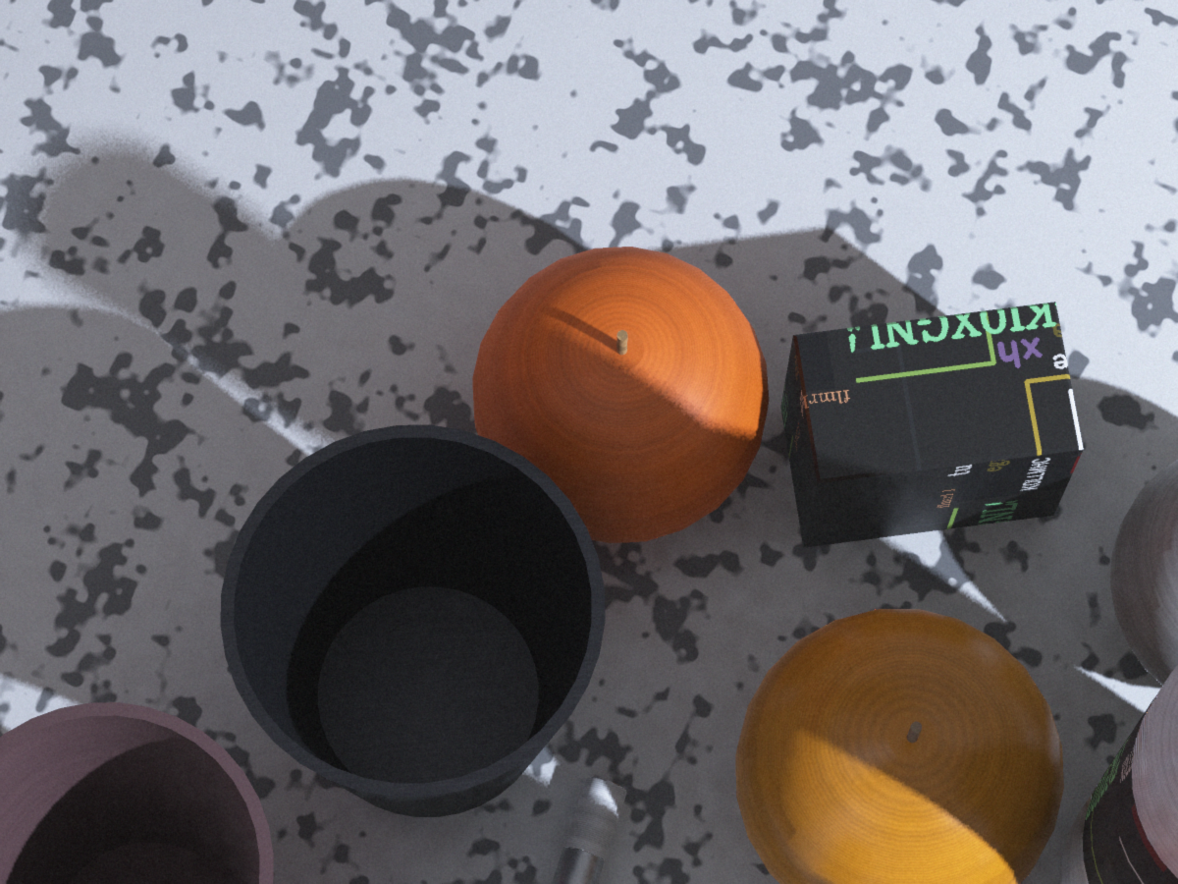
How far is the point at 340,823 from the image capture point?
2.771ft

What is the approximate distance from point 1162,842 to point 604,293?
19.3cm

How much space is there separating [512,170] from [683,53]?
0.055 m

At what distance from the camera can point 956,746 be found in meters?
0.779

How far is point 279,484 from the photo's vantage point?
30.82 inches

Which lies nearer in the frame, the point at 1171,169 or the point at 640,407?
the point at 640,407

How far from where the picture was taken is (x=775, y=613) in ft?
2.824

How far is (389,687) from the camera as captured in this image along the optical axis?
33.50 inches

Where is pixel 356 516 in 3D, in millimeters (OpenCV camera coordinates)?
(-54, 17, 815)

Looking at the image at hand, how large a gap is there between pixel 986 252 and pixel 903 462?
97mm

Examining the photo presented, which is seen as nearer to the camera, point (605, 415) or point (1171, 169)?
point (605, 415)

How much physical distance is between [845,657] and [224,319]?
19.5cm

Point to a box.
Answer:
(930, 423)

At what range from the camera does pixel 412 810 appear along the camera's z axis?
0.816 metres

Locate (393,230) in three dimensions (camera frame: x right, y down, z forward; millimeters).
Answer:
(-50, -54, 892)

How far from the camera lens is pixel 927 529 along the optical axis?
865 mm

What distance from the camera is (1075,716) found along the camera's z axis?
85.3 cm

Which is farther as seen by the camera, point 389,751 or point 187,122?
point 187,122
